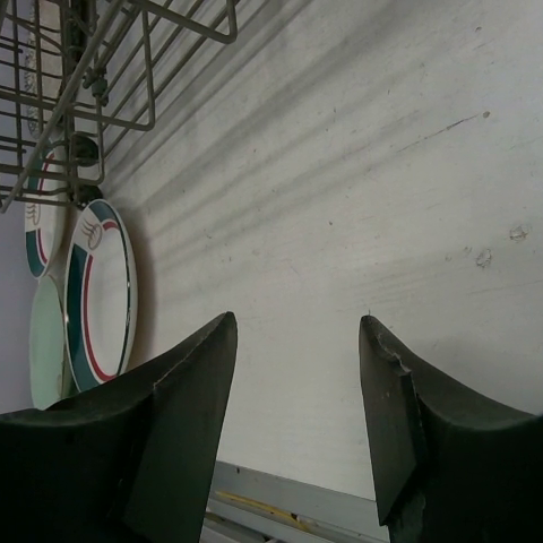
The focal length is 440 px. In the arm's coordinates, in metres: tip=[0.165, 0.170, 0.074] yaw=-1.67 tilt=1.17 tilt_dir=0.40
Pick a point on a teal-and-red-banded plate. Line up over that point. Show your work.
Teal-and-red-banded plate: pixel (101, 287)
Spot straight below the gripper: (407, 323)
Gap right in the image ~ -0.388 m
Gap up in the image ~ 0.023 m
Image right, in the arm's axes = (cos(yaw), sin(yaw)) = (cos(-1.67), sin(-1.67)) = (-0.099, -0.995)
Image up, in the arm's axes = (-sin(yaw), cos(yaw)) = (0.995, -0.099)
Move = gap right * image right + gap up * image up = -0.388 * (-0.099, -0.995) + 0.023 * (0.995, -0.099) = (0.061, 0.384) m
Target = tip + move = (0.165, 0.170) + (0.061, 0.384) = (0.226, 0.554) m
Length of the move = sqrt(0.061**2 + 0.384**2) = 0.389 m
Already lined up (within 0.02 m)? 0.389 >= 0.02, so no
